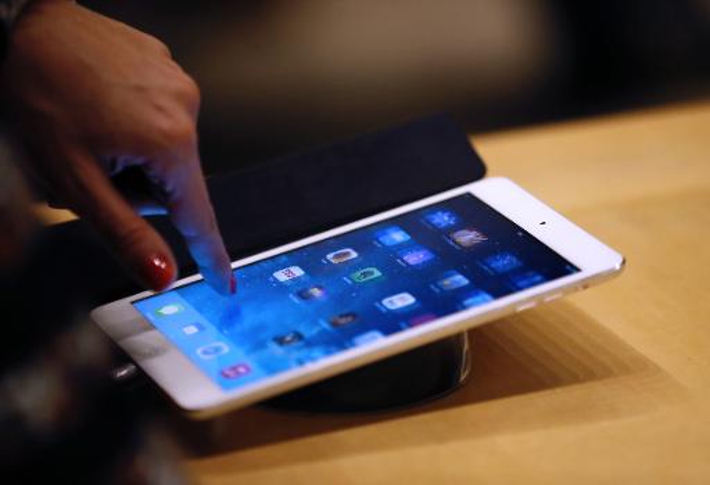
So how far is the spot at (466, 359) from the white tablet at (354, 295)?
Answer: approximately 4.8 centimetres
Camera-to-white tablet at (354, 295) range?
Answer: approximately 65.3 centimetres
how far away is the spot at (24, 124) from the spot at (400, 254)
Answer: approximately 15.4 centimetres
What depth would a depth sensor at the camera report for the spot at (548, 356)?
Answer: approximately 66.8 centimetres
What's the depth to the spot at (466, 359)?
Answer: approximately 65.5 centimetres
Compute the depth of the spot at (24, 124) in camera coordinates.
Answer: approximately 62.1 centimetres
